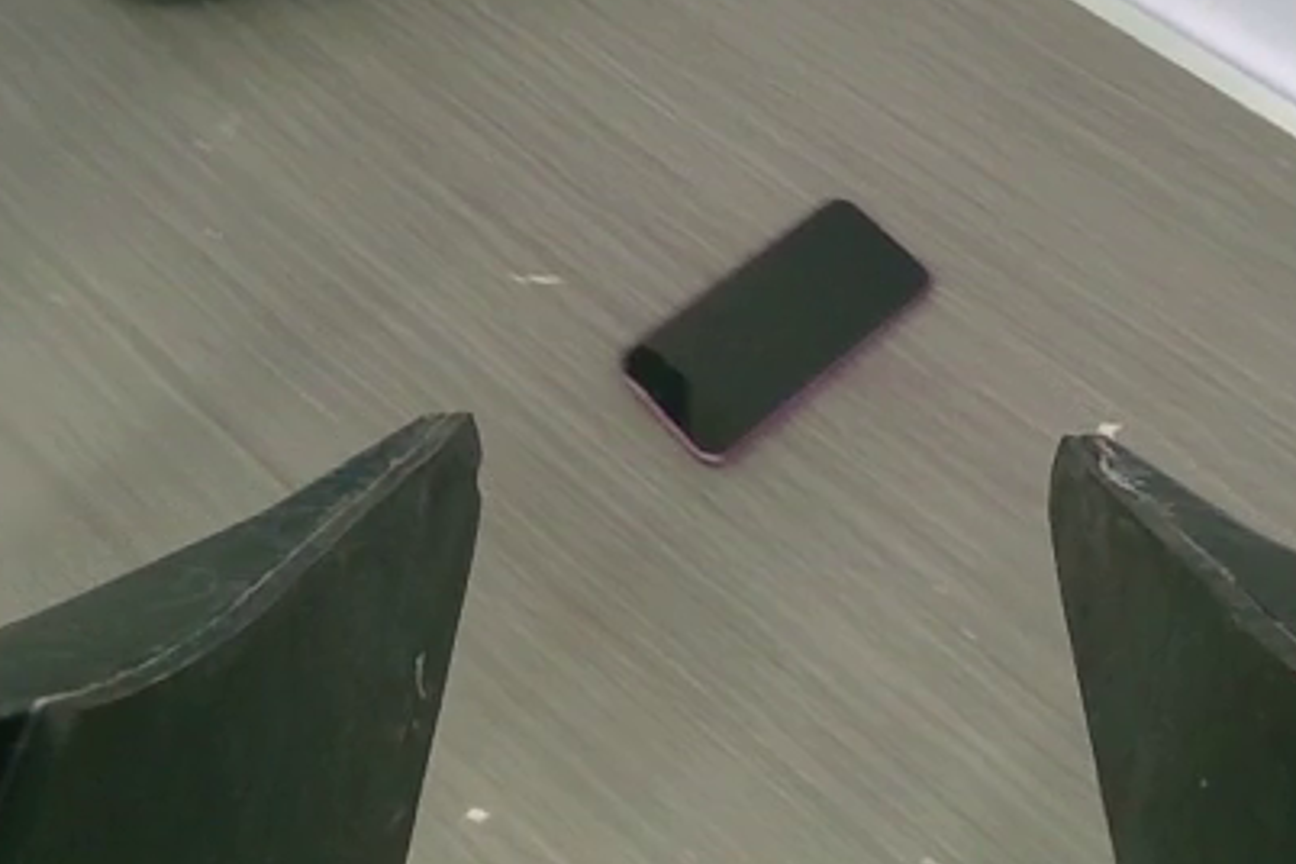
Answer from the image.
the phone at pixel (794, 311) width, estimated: 6.7 centimeters.
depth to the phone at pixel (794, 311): 58.8 centimeters.
